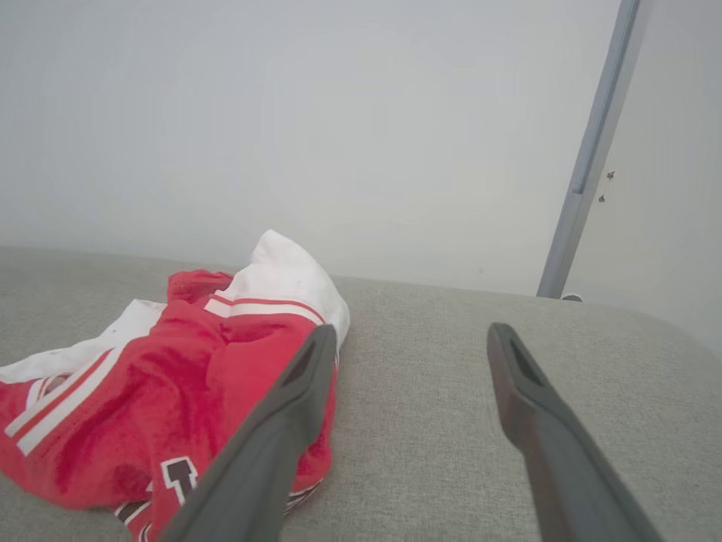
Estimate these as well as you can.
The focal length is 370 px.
Prompt: Is it the case that pixel column 56, row 314 lies farther from the camera than pixel column 354, row 51? (yes/no)
Response: No

Prompt: Depth to pixel column 387, row 494, please. Answer in a sentence.
Response: It's about 21.0cm away.

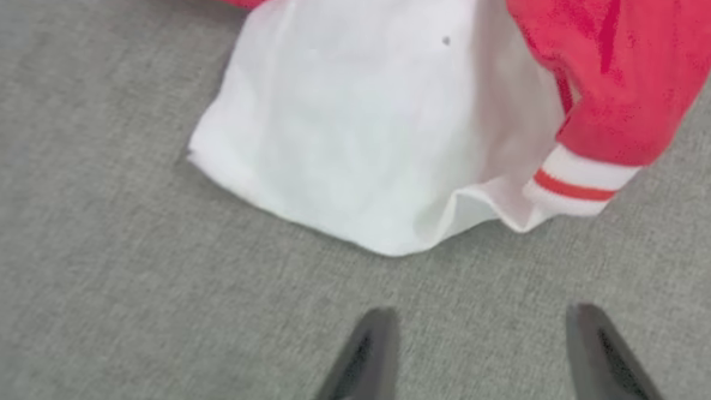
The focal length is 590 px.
Prompt: Depth to pixel column 486, row 190, please. Answer in a sentence.
Response: It's about 17.2cm away.

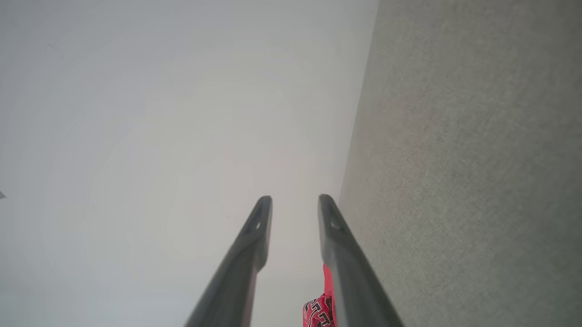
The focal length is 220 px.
Prompt: Depth to pixel column 70, row 117, please. Answer in a sentence.
Response: It's about 55.1cm away.

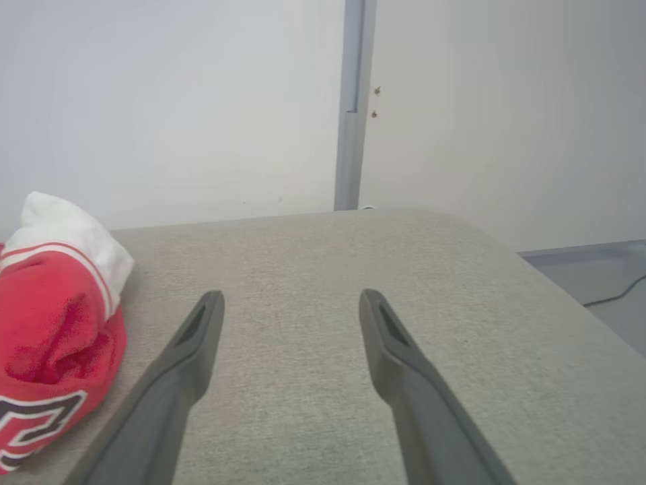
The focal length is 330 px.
Prompt: Depth to pixel column 524, row 356, please. Answer in a sentence.
Response: It's about 24.8cm away.

